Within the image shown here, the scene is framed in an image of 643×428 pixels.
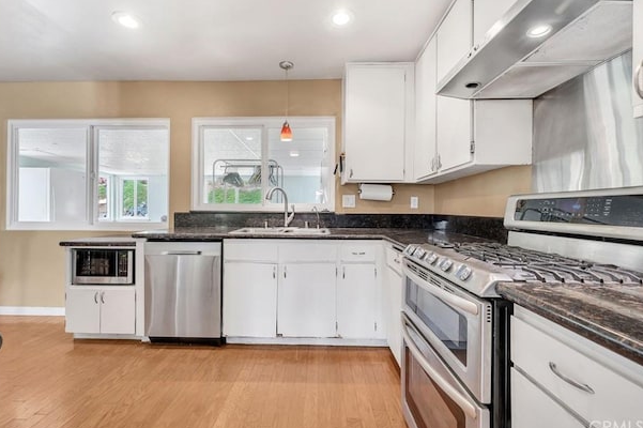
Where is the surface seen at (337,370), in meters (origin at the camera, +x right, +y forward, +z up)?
(0.11, 2.08, -1.07)

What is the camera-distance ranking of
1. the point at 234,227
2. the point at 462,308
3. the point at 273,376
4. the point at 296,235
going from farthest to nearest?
the point at 234,227 → the point at 296,235 → the point at 273,376 → the point at 462,308

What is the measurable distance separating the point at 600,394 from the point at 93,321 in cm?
307

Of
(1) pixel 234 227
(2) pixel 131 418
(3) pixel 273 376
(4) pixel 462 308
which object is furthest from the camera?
(1) pixel 234 227

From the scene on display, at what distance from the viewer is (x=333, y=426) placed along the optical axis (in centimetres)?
156

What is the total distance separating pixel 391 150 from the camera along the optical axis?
2666 millimetres

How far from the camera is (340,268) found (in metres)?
2.39

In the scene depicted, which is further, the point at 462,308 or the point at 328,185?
the point at 328,185

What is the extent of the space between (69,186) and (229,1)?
263 cm

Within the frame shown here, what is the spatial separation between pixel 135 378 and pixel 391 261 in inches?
73.5

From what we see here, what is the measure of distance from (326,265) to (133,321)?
1.64m

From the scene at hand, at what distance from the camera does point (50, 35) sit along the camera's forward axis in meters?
2.23

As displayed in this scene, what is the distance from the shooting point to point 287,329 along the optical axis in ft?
7.81

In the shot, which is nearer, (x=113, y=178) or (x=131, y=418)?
(x=131, y=418)

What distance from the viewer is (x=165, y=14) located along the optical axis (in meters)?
1.99

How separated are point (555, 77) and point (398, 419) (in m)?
1.83

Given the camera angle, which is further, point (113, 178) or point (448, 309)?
point (113, 178)

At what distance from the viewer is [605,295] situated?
29.1 inches

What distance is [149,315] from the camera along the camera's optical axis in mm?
2390

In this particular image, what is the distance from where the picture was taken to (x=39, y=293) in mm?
3048

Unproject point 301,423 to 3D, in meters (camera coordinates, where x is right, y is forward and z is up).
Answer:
(-0.11, 1.58, -1.08)

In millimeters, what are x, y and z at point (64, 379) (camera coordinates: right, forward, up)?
(-1670, 1936, -1074)

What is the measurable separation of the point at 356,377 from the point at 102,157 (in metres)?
3.23
